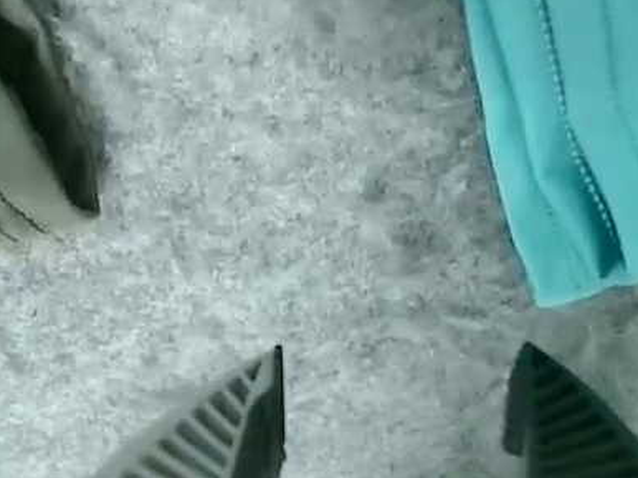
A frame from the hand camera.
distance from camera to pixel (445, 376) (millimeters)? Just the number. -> 200
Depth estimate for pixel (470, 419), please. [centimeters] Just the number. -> 20.6
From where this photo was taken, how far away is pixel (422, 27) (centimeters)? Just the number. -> 15.3
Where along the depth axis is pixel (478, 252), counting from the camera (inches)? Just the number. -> 7.2
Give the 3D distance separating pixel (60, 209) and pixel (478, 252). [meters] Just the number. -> 0.096
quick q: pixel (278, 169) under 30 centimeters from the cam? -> yes
